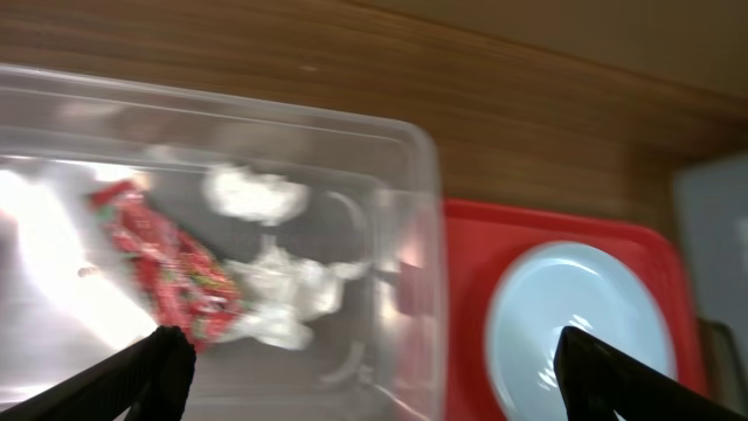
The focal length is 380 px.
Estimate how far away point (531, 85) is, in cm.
40.1
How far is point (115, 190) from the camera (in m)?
0.268
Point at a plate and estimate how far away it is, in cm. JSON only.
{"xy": [567, 285], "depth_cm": 35.0}
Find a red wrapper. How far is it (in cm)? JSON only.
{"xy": [185, 282], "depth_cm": 24.5}
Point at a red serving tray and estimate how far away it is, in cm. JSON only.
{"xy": [494, 232], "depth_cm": 34.6}
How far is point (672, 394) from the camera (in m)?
0.061
